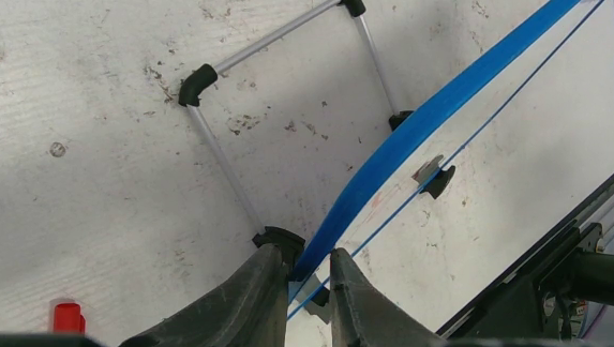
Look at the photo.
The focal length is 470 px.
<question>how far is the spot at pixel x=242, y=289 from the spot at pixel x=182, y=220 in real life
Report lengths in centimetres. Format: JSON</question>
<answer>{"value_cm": 16.5}</answer>
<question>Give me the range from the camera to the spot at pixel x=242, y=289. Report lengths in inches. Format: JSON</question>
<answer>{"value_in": 4.0}</answer>
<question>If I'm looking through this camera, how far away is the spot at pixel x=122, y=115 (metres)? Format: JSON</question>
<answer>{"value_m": 0.237}</answer>
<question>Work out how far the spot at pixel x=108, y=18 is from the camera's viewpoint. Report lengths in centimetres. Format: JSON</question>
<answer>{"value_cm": 23.3}</answer>
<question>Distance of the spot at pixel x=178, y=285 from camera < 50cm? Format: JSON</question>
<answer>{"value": true}</answer>
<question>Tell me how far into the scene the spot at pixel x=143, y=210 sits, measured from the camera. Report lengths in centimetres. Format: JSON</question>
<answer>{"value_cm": 24.3}</answer>
